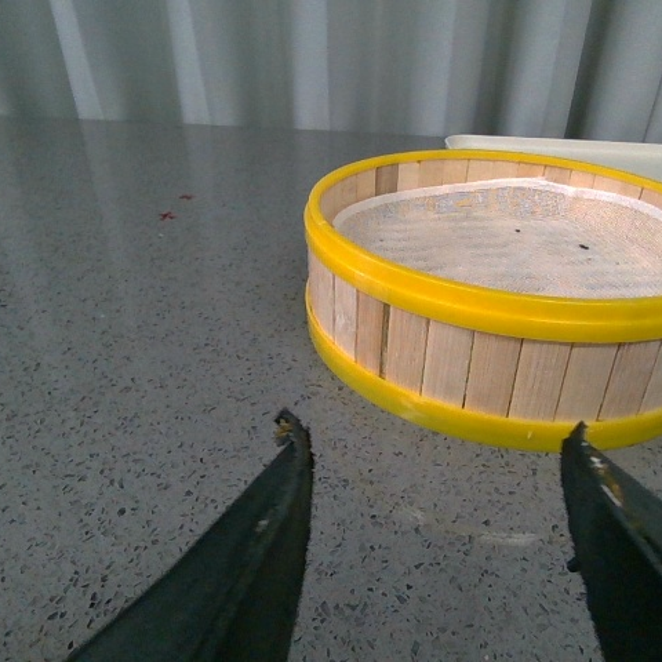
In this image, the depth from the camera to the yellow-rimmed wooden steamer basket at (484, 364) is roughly 202 mm.
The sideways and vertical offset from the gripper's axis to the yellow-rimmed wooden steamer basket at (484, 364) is 29 mm right and 40 mm down.
